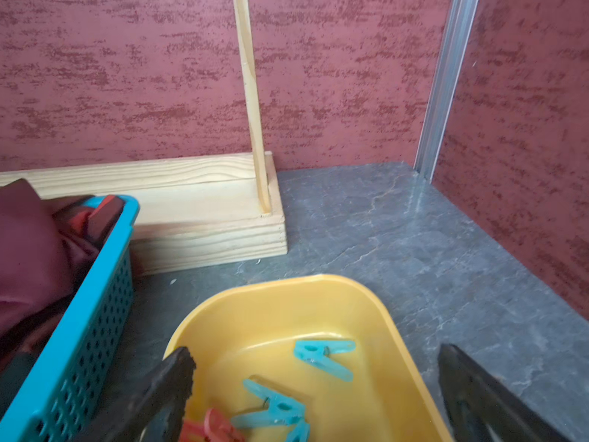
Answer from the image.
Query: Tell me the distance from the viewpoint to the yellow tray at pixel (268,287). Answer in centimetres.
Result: 22.2 cm.
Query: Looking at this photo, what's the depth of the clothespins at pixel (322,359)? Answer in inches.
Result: I'd say 8.8 in.
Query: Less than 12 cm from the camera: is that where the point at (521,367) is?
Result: No
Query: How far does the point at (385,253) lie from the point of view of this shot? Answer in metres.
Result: About 0.341 m from the camera.
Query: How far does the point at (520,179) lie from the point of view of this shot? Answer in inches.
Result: Maybe 13.9 in.
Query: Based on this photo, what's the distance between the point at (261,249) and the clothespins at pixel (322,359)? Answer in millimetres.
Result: About 156 mm apart.
